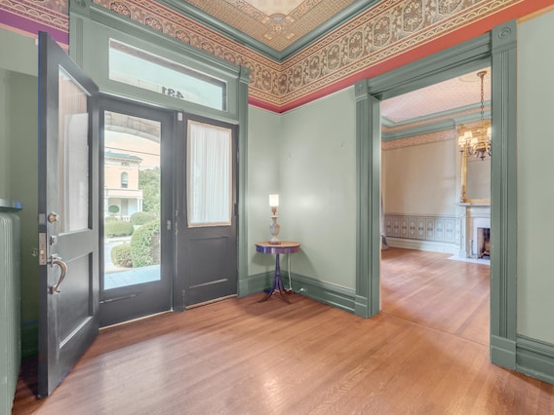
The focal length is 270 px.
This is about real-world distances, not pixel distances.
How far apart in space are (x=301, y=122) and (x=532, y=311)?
10.3 feet

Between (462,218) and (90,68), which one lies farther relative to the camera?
(462,218)

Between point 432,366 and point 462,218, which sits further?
point 462,218

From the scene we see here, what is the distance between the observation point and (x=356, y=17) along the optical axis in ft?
10.2

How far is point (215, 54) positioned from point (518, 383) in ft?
14.4

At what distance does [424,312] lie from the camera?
3192mm

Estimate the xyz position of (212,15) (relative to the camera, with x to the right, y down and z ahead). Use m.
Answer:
(-0.79, -2.34, 3.23)

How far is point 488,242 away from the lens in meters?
6.23

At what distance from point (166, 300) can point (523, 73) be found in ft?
13.2

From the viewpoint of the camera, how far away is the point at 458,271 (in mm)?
5106

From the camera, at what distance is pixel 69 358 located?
6.57 feet

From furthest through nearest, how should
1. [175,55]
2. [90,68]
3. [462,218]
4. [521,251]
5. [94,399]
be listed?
[462,218], [175,55], [90,68], [521,251], [94,399]

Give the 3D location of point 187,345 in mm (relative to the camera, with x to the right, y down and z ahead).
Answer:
(-809, 1249, 2409)

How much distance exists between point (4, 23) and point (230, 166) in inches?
92.0

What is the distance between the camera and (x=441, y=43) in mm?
2483

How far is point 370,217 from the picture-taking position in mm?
3043

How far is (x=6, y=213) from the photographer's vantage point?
64.7 inches

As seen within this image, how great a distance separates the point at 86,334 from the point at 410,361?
2.74 m

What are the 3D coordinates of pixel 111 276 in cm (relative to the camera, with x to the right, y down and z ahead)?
(-176, 73, 283)

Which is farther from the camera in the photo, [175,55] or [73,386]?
[175,55]

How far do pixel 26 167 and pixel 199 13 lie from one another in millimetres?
2454

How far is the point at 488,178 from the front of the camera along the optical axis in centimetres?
614

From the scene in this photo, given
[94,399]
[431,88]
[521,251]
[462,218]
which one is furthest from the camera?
[462,218]
